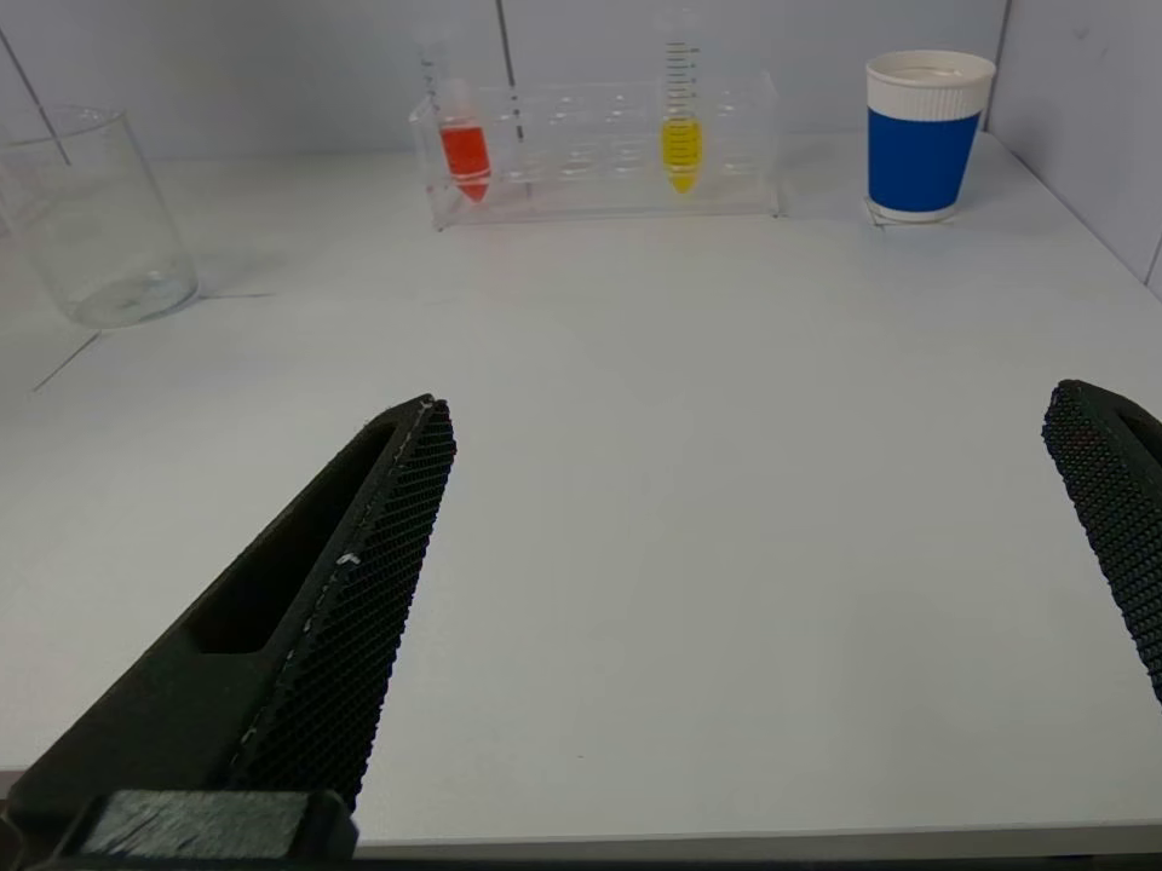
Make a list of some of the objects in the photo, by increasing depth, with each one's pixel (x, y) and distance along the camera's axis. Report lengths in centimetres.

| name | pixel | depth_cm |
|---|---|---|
| blue paper cup | [925, 108] | 46.3 |
| test tube | [682, 144] | 51.5 |
| test tube | [464, 142] | 51.9 |
| clear test tube rack | [581, 150] | 55.7 |

